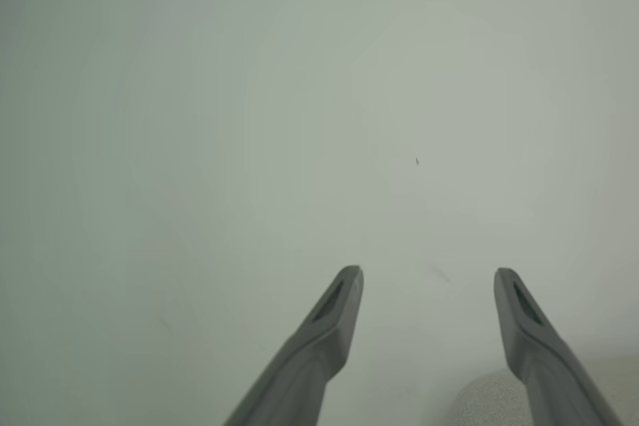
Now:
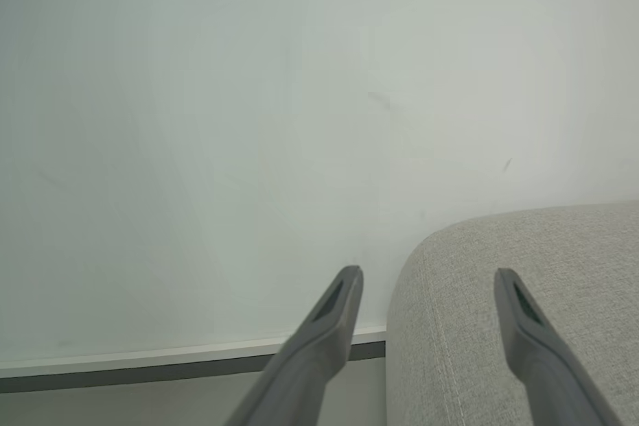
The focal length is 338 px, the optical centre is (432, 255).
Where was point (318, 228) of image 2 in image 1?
[376, 369]
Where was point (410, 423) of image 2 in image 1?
out of view
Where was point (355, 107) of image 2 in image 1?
[412, 278]
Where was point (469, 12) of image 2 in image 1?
[497, 212]
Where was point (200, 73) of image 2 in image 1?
[301, 260]
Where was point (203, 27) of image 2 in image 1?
[308, 231]
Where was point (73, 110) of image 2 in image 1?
[205, 284]
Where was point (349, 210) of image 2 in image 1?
[402, 354]
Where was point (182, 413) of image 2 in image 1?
out of view
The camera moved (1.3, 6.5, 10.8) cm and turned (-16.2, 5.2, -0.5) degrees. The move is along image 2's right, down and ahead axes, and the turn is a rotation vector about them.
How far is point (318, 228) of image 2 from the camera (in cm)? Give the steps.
Same point in image 1: (376, 369)
Lens distortion: small
Corrected for the turn = (376, 369) rotated by (16.2, -5.2, 0.5) degrees = (347, 270)
Disparity in y = 270 − 228 = 42 px
Pixels from centre = 270 − 255 = 15 px
Depth = (focal length × move down − pixels from centre × move ahead) ÷ disparity = (338 × 6.5 − 15 × 10.8) ÷ 42 = (2197 − 162) ÷ 42 = 2035 ÷ 42 = 48.5 cm
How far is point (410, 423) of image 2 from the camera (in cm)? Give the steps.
Same point in image 1: out of view, so can't triangulate
Depth ≈ 21.3 cm
